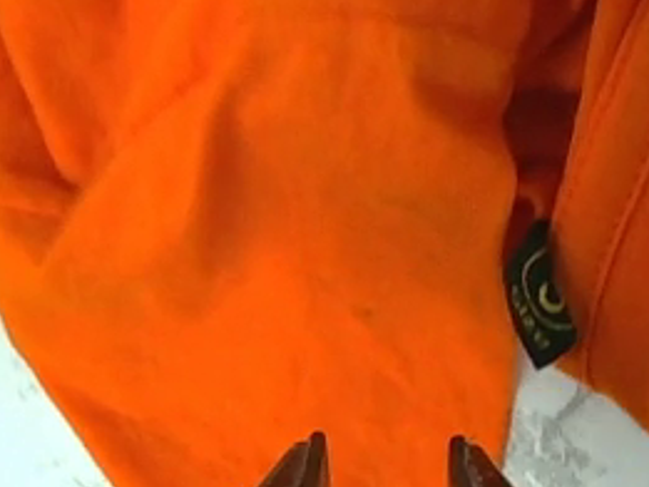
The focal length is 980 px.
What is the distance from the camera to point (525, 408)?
0.618ft

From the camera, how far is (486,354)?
0.184 metres

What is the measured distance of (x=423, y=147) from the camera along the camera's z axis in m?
0.138

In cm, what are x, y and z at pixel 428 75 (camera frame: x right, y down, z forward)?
(1.5, -2.3, 13.5)

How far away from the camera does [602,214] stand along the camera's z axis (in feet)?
0.449

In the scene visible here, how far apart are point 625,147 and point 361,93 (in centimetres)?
3.8

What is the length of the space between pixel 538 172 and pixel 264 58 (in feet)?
0.146

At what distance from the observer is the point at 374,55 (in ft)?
0.447

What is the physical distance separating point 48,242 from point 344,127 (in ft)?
0.238

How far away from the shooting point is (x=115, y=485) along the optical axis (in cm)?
21.7

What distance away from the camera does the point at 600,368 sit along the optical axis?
14.1 centimetres

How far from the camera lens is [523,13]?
0.139 metres

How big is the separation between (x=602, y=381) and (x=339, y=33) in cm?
6.4

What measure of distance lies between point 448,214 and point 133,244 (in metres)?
0.060

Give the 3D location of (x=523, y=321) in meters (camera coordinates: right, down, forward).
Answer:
(0.030, 0.012, 0.143)

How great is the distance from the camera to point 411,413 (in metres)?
0.193

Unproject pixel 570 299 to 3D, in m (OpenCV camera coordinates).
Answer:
(0.036, 0.008, 0.140)
